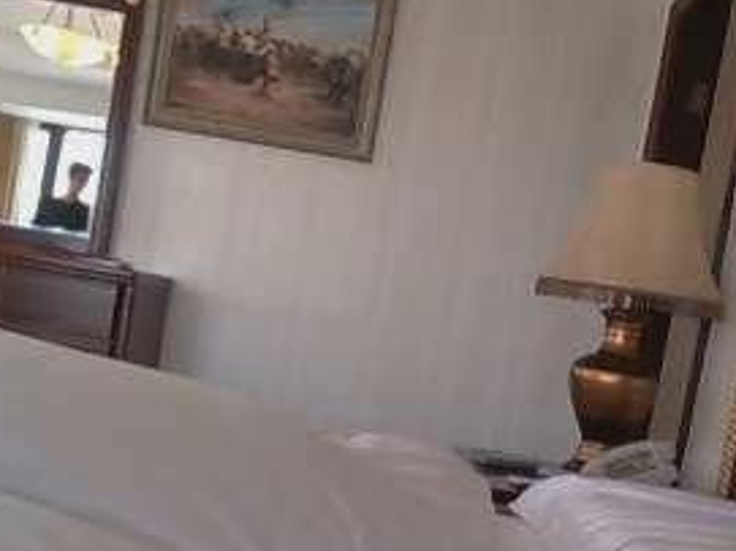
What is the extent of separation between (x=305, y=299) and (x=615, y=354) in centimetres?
154.2

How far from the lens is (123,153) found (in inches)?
148.00

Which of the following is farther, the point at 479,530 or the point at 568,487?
the point at 568,487

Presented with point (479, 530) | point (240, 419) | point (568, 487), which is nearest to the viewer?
point (240, 419)

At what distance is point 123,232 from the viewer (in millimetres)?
3771

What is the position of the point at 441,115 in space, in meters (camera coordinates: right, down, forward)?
(0.256, -0.543, 3.752)

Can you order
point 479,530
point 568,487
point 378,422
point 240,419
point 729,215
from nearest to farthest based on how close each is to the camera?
1. point 240,419
2. point 479,530
3. point 568,487
4. point 729,215
5. point 378,422

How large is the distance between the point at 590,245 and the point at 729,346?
38.1 centimetres

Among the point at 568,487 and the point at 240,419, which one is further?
the point at 568,487

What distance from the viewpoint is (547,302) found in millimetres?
3720

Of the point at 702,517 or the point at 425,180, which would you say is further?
the point at 425,180

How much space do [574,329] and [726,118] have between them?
1203mm

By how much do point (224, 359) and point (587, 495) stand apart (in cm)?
230.5

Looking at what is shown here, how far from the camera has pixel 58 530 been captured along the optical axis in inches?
27.31

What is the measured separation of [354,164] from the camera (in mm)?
3756

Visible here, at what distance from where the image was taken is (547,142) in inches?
147.13

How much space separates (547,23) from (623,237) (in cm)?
160.9

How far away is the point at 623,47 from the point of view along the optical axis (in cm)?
374.0

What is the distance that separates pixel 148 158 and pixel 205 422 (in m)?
3.040

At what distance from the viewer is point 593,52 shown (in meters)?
3.742

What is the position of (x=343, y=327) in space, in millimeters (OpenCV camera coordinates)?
(-83, 186, 3736)

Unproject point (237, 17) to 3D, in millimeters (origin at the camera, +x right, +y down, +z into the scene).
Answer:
(-438, -865, 3775)

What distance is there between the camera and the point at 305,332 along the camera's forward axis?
3739mm
